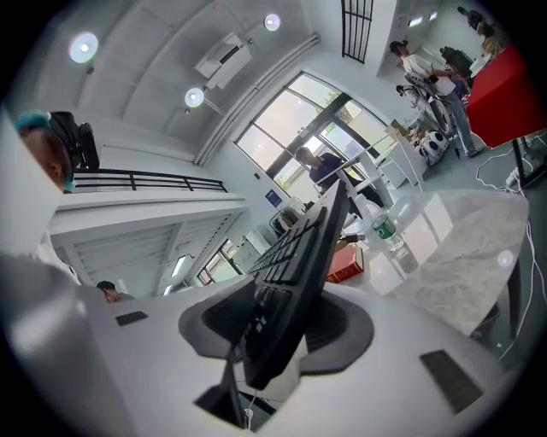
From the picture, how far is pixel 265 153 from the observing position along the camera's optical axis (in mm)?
3177

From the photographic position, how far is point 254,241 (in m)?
3.25

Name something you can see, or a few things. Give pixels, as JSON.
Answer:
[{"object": "keyboard", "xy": [299, 255]}]

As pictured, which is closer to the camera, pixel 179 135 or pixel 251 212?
pixel 179 135

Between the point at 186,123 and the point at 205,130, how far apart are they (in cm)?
50.8

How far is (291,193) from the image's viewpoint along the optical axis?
315.4 cm

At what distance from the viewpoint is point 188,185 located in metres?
2.43

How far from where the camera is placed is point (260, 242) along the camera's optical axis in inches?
125.76

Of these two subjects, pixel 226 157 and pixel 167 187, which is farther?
pixel 226 157

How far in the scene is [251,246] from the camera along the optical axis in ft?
10.82

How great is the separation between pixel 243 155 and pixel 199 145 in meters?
1.11

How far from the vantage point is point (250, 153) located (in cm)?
325.3

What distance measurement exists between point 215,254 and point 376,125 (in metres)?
6.17

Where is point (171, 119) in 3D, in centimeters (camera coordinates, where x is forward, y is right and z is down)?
(170.1, -196.5, -178.3)

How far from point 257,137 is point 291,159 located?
1115 millimetres

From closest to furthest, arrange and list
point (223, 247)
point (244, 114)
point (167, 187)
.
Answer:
point (167, 187) → point (244, 114) → point (223, 247)

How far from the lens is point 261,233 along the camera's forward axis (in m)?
3.37

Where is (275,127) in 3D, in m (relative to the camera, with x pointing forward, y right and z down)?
(3.059, 0.000, -2.312)
